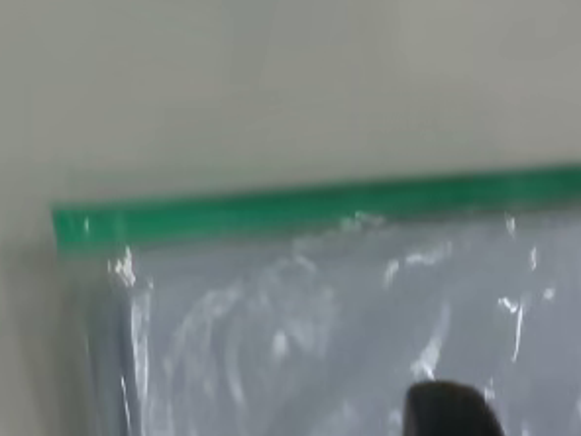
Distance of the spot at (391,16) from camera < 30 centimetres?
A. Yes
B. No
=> B. No
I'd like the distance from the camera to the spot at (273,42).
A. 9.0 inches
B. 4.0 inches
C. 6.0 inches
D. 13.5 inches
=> D. 13.5 inches
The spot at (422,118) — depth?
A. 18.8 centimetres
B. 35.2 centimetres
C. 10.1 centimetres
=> B. 35.2 centimetres
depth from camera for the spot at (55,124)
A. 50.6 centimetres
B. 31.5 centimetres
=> B. 31.5 centimetres
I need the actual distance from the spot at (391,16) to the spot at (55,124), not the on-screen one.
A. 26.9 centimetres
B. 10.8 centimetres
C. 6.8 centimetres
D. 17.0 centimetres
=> B. 10.8 centimetres
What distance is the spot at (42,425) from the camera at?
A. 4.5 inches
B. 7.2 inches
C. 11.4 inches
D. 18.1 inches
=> C. 11.4 inches
